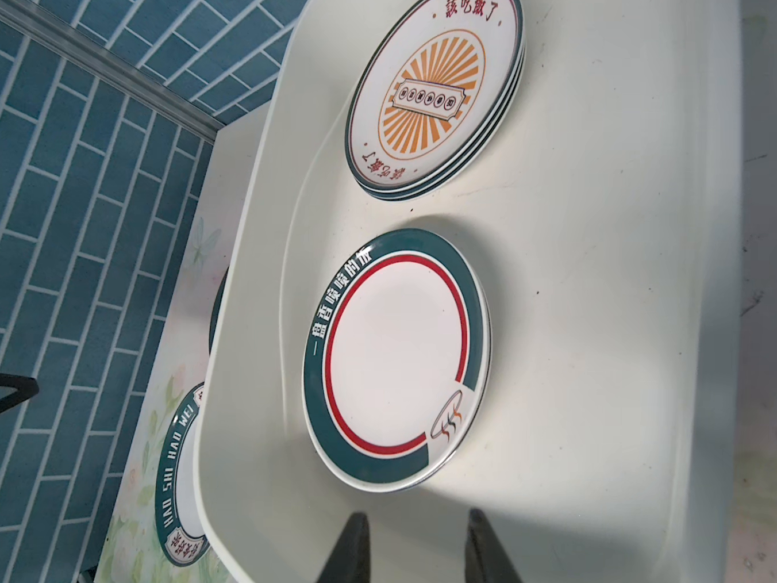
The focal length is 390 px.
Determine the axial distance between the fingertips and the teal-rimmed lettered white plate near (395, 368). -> 17.9 cm
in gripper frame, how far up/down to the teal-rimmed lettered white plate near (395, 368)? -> down 8.1 cm
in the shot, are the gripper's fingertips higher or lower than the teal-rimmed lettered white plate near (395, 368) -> lower
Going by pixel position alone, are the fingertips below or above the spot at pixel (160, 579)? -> above
